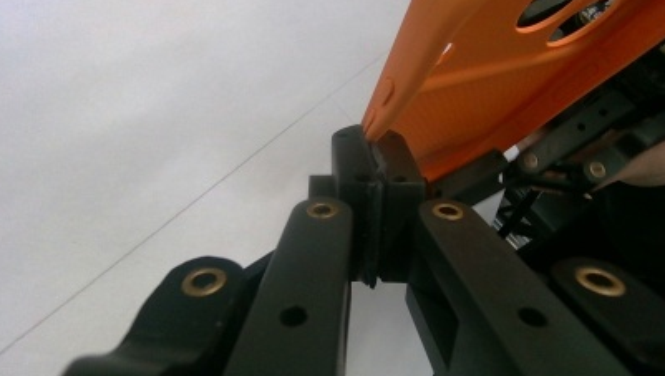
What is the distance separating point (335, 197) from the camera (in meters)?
0.096

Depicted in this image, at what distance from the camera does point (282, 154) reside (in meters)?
0.268

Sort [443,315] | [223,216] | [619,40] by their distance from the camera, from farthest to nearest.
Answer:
[223,216]
[619,40]
[443,315]

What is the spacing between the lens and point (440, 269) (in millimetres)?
68

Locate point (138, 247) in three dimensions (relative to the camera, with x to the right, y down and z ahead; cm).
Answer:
(-10.6, 3.3, 19.8)

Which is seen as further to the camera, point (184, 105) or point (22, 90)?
point (184, 105)

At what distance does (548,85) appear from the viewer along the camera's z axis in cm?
14.2

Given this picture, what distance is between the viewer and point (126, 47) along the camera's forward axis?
242 millimetres

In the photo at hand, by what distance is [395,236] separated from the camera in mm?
90

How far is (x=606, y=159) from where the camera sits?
16.9 cm

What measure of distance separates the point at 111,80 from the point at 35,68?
0.037m

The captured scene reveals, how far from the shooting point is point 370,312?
9.89 inches

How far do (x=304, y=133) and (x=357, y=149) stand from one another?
186mm

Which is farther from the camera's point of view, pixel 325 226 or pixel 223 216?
pixel 223 216

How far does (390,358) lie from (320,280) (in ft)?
0.697

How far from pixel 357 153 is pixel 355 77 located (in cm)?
26.1

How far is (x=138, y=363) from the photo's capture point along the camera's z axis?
0.046m

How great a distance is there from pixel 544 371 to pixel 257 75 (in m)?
0.281

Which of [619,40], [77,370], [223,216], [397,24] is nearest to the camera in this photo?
[77,370]

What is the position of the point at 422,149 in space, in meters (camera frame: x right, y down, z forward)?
(0.040, -0.017, 0.159)

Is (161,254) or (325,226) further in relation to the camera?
(161,254)

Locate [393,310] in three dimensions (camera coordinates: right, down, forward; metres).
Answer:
(0.045, 0.089, 0.260)

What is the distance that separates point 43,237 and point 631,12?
259 mm
